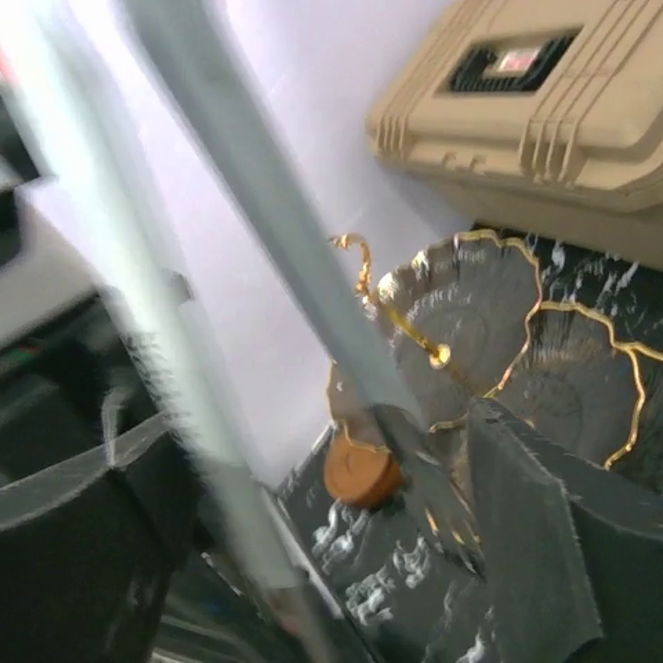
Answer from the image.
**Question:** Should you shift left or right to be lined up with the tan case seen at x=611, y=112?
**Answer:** right

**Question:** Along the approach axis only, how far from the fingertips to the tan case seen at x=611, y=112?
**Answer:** around 331 millimetres

